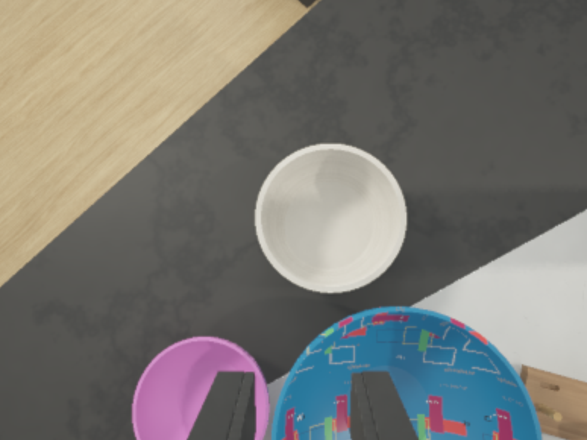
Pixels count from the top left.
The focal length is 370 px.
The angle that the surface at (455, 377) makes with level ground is 38°.
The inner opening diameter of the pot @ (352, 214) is 0.110 m.
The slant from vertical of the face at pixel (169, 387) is 54°.
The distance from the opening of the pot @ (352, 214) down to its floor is 0.047 m.
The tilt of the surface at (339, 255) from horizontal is 0°.
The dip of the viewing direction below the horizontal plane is 80°.
